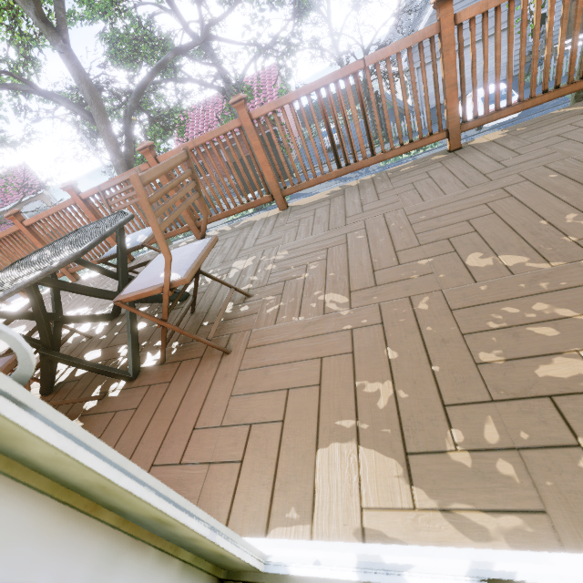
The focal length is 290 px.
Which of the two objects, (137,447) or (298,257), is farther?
(298,257)

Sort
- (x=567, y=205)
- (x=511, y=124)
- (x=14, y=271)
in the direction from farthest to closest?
(x=511, y=124) → (x=14, y=271) → (x=567, y=205)

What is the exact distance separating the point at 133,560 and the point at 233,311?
1397 millimetres

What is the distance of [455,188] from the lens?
6.81 ft

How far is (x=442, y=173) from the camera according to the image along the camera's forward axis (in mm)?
2350

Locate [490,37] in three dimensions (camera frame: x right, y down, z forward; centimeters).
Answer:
(1122, -1431, 1644)

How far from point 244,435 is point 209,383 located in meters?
0.39

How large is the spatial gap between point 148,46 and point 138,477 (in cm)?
1755

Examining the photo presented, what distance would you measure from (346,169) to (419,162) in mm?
671

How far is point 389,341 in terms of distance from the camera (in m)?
1.24

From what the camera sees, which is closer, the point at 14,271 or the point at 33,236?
the point at 14,271

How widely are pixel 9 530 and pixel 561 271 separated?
1.74 m

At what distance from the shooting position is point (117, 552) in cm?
55

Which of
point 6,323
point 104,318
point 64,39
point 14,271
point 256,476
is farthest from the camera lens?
point 64,39

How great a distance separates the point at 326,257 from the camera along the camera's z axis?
200 cm

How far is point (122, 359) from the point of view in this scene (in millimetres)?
1967

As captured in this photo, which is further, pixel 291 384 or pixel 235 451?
pixel 291 384

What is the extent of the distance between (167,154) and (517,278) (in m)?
3.12

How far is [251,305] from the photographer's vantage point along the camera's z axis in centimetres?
188

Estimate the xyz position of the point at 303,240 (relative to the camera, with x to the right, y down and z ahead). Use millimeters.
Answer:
(99, -407, 2346)

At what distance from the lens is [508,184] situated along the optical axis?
72.7 inches

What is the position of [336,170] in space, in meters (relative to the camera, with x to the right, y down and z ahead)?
(0.44, -1.18, 2.86)

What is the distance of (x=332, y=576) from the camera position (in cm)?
66
